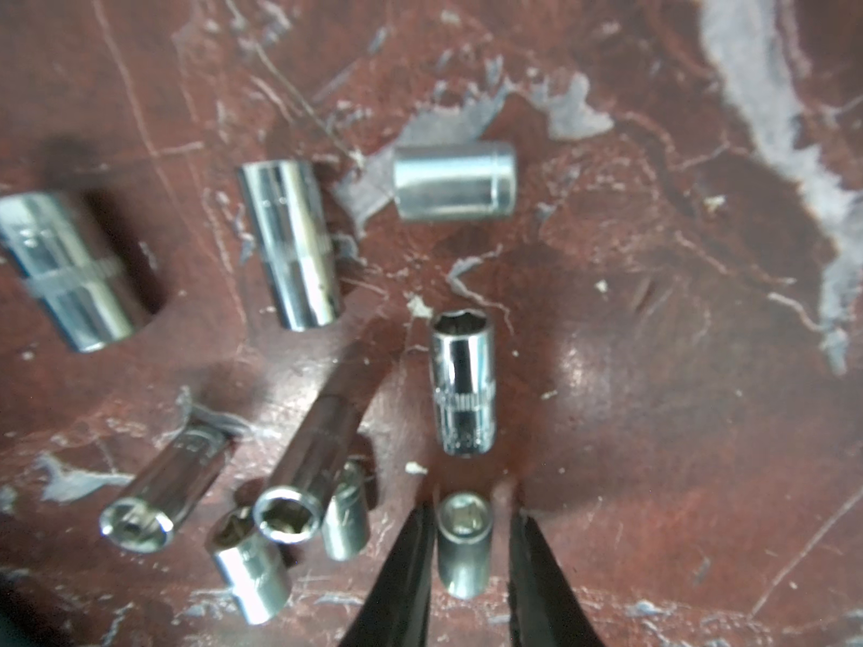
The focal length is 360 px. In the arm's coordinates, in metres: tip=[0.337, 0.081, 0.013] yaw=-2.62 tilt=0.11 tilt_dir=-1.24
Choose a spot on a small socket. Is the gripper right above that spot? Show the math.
Small socket: at (464, 551)
Where the gripper would land: (470, 525)
Error right in the image ≈ -0.002 m
Error up in the image ≈ 0.002 m
Image right, in the arm's axes = (cos(yaw), sin(yaw)) = (cos(-2.62), sin(-2.62)) = (-0.867, -0.498)
Image up, in the arm's axes = (-sin(yaw), cos(yaw)) = (0.498, -0.867)
Move = error right × image right + error up × image up = -0.002 × (-0.867, -0.498) + 0.002 × (0.498, -0.867) = (0.003, -0.001) m
Target = tip + move = (0.337, 0.081) + (0.003, -0.001) = (0.340, 0.080) m
Distance to move = √(0.003² + (-0.001)²) = 0.003 m
Lined up (within 0.02 m)? 0.003 < 0.02, so yes
